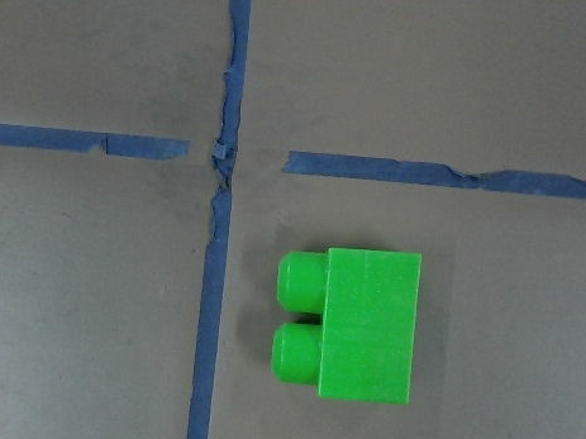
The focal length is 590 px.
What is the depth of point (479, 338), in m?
0.27
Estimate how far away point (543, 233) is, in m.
0.26
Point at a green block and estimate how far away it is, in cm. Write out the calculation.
Position in the image: (356, 356)
Opposite edges: (338, 397), (351, 250)
Span in pixels = √((351 - 338)² + (397 - 250)²) = 148 px
True span ≈ 6.1 cm
Distance from the camera = focal length · true span / span in pixels = 590 · 6.1 / 148 = 24.3 cm
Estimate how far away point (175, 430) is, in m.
0.28
